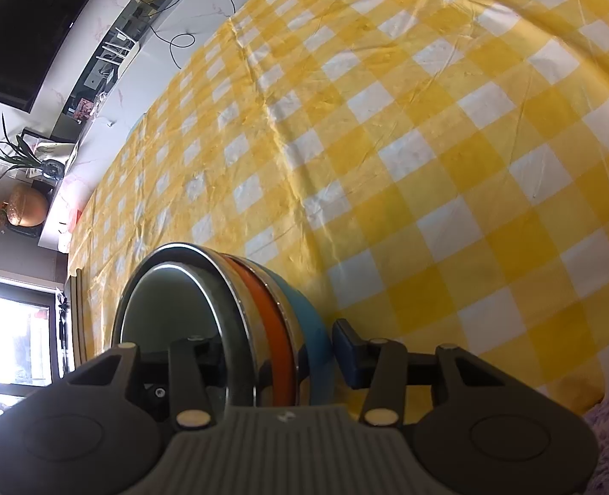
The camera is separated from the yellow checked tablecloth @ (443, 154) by 17.0 cm.
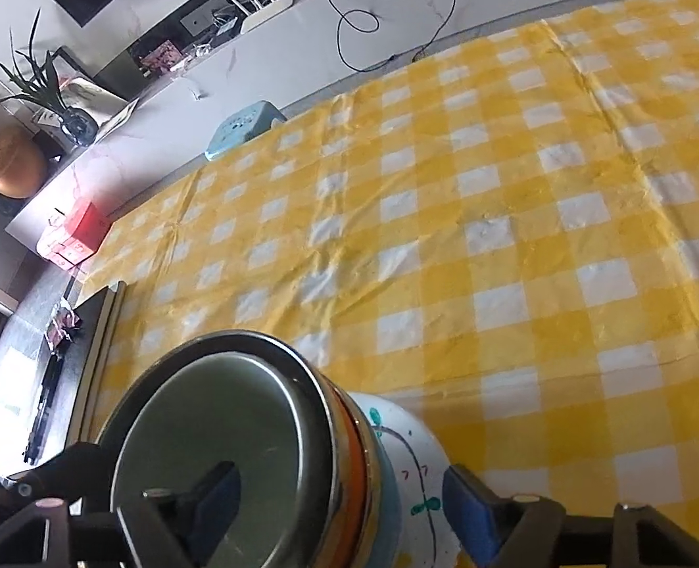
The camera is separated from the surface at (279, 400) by 15.4 cm.
